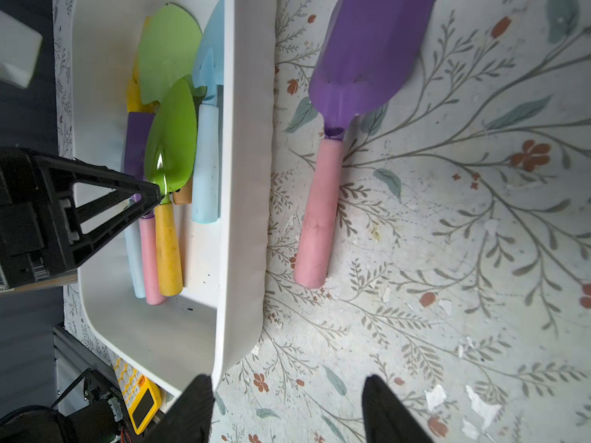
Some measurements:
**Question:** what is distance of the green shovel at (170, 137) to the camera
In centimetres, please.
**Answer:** 25.1

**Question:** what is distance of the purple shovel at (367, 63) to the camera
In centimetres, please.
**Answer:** 16.5

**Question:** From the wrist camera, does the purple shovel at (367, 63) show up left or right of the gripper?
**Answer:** right

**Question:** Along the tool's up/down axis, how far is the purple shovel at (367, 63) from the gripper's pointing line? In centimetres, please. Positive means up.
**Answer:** +10.2

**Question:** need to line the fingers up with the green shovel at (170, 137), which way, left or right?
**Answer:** left

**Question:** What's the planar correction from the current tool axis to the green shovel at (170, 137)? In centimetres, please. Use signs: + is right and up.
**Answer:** (-11.3, +5.2)

